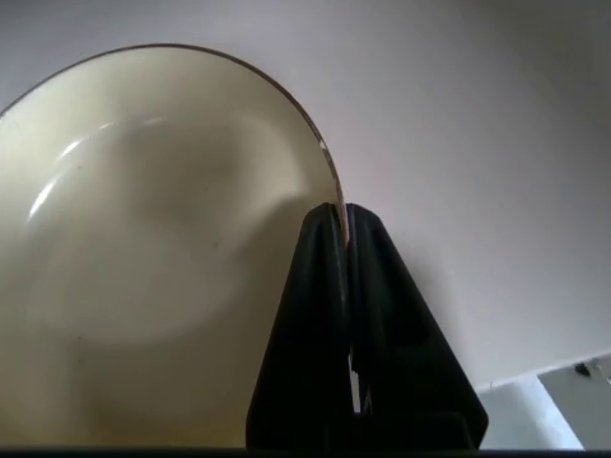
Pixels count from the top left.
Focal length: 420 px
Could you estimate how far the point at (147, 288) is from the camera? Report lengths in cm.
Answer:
16.4 centimetres
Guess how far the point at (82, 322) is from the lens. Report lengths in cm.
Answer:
16.2 centimetres
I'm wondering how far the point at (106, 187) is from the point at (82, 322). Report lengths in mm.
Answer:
55 millimetres
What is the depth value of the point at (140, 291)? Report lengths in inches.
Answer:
6.5 inches
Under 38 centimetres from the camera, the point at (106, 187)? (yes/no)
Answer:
yes
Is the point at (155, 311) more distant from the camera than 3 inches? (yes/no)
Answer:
yes
